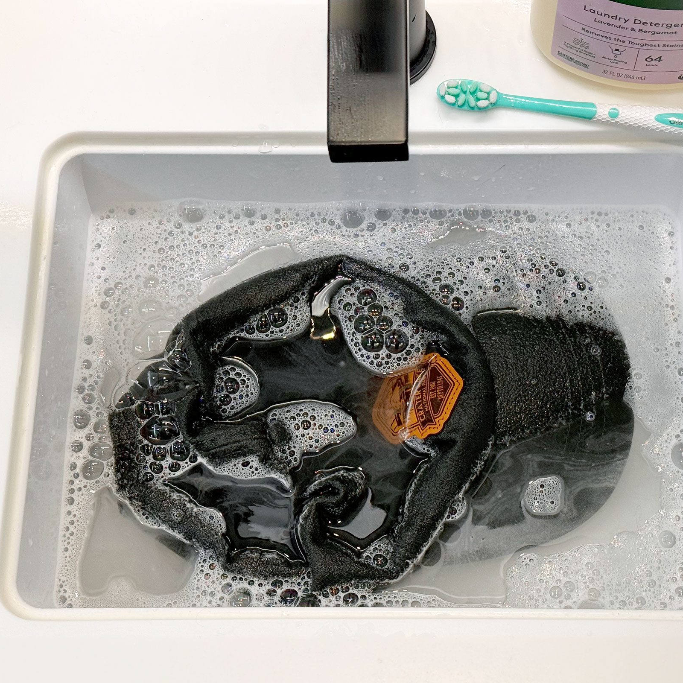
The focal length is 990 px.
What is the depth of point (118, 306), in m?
0.53
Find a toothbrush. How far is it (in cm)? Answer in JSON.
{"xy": [643, 116], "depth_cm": 48.1}
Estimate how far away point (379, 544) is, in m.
0.49
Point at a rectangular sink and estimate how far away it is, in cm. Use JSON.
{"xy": [393, 223], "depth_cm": 54.8}
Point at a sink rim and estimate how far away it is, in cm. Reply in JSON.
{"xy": [319, 147], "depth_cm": 49.7}
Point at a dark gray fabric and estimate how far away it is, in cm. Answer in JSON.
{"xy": [364, 465], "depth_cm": 50.9}
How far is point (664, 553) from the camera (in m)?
0.49
